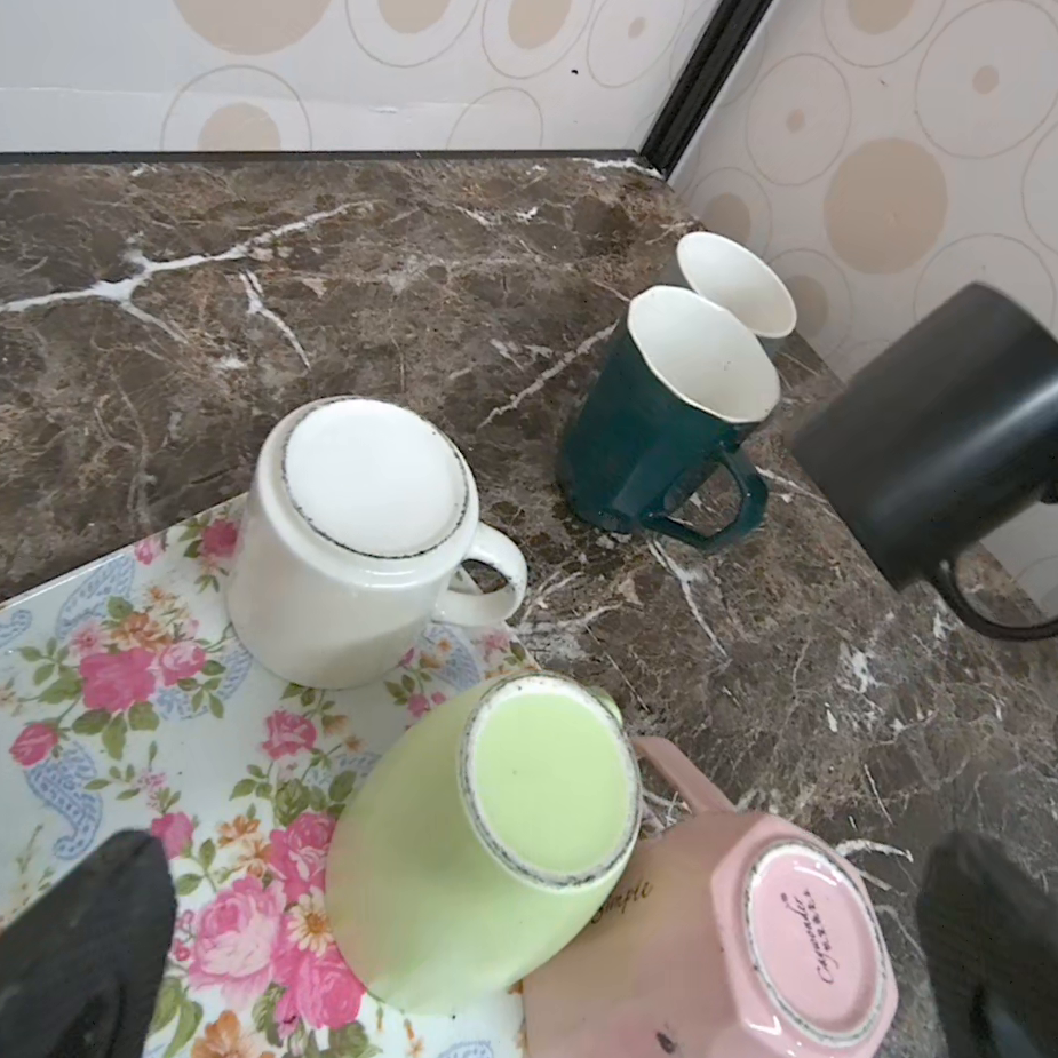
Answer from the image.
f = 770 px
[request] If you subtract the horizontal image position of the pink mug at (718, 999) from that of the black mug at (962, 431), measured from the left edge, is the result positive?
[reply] yes
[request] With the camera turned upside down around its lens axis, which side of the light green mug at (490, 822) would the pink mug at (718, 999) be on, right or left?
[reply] left
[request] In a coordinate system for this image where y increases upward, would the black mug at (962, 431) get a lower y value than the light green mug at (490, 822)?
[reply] no
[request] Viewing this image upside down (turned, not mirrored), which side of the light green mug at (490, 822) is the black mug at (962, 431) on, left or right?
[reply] left
